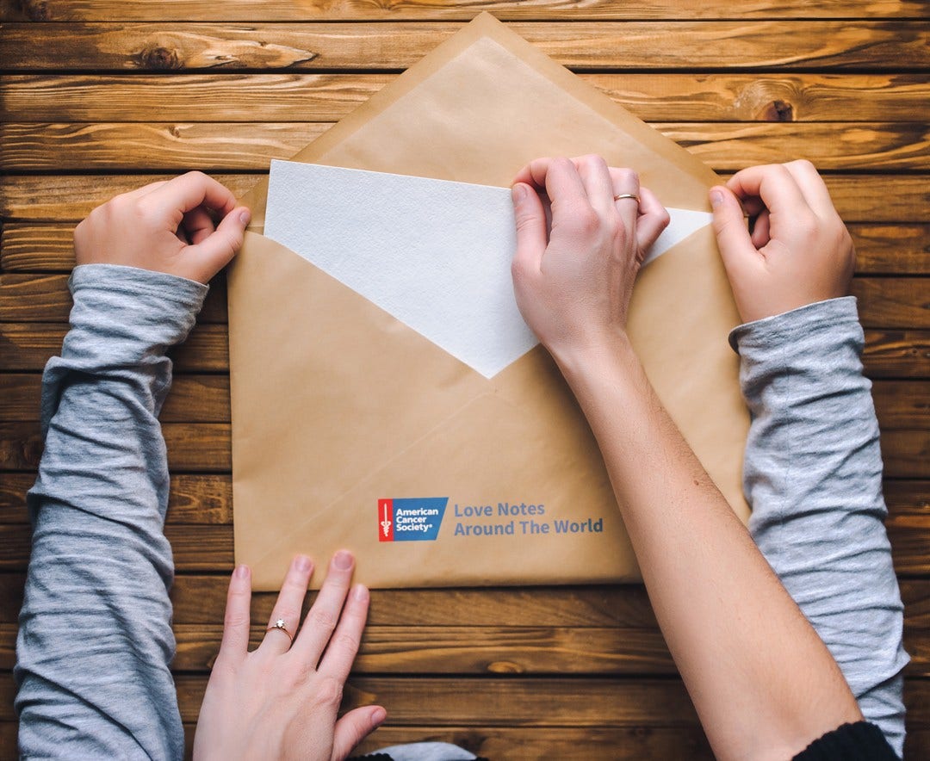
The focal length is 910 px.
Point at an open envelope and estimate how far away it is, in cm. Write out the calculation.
Pixel: (429, 409)
Edge pixels: (317, 581), (601, 93)
Size in the image = √((601 − 317)² + (581 − 93)²) = 565 px
Real size ≈ 35.5 cm
Distance = focal length × real size / size in the image = 910 × 35.5 / 565 = 57.2 cm
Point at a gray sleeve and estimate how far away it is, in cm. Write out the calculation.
Pixel: (823, 493)
Edge pixels: (786, 315), (897, 750)
Size in the image = √((897 − 786)² + (750 − 315)²) = 449 px
Real size ≈ 27.0 cm
Distance = focal length × real size / size in the image = 910 × 27.0 / 449 = 54.7 cm
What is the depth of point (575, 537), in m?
0.567
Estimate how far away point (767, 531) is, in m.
0.551
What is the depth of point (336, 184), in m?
0.571
